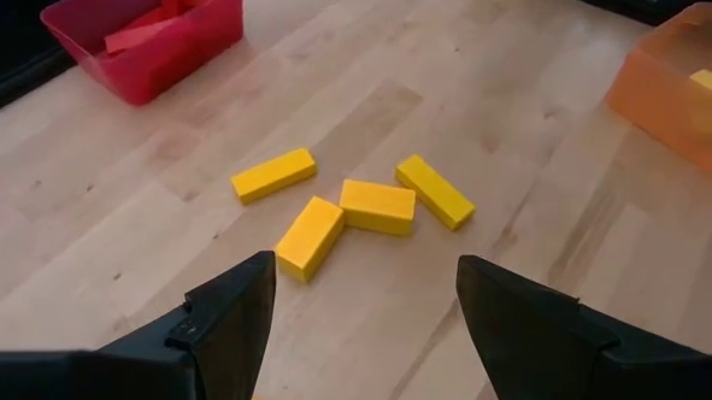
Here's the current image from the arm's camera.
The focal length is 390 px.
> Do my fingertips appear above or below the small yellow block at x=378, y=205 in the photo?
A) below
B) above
A) below
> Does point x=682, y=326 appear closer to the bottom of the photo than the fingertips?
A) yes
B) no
A) yes
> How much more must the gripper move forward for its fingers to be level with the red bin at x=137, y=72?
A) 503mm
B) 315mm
B) 315mm
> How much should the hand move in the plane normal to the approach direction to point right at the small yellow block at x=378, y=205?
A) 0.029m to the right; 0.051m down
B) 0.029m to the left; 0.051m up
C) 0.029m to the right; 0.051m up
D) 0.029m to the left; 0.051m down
A) 0.029m to the right; 0.051m down
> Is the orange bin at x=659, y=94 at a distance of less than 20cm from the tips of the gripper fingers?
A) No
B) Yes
A) No
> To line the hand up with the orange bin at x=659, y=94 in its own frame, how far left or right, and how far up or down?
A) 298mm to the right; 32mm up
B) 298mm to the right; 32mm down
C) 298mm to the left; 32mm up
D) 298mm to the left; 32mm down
A) 298mm to the right; 32mm up
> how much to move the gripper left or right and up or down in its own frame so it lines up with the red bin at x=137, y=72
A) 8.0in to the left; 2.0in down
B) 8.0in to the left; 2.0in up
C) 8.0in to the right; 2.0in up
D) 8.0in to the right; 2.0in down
B) 8.0in to the left; 2.0in up
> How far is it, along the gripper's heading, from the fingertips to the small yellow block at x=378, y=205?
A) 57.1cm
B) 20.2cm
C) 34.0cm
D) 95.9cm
B) 20.2cm
